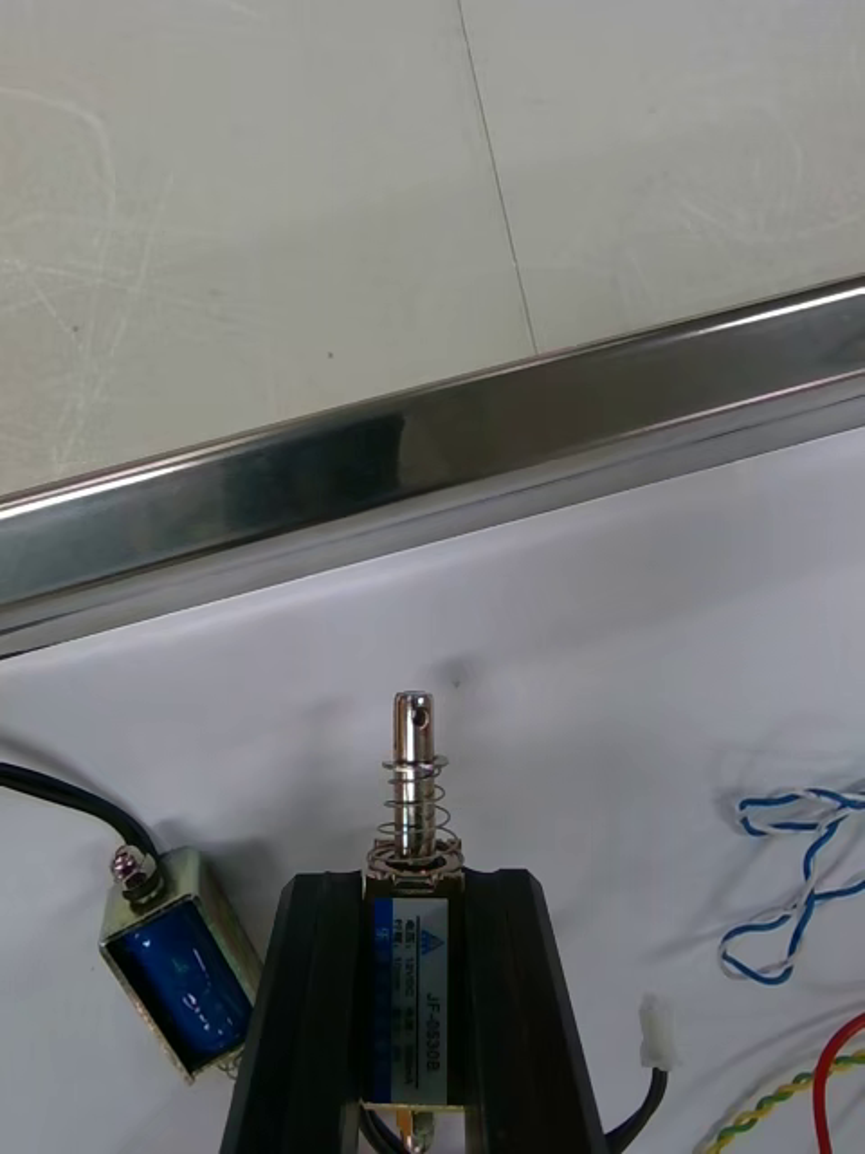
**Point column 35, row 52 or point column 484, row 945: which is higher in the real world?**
Of point column 35, row 52 and point column 484, row 945, point column 484, row 945 is higher.

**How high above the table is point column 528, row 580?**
Measured up from the table, point column 528, row 580 is at 0 mm.

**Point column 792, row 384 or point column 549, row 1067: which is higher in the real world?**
The one that's higher is point column 549, row 1067.

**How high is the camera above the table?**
The lens's height over the table is 114 mm.

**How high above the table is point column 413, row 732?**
Point column 413, row 732 is 18 mm above the table.

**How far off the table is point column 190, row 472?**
Point column 190, row 472 is 29 mm above the table.

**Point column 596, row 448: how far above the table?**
Point column 596, row 448 is 28 mm above the table.

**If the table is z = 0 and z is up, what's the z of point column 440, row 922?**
Relative to the table, the height of point column 440, row 922 is 30 mm.

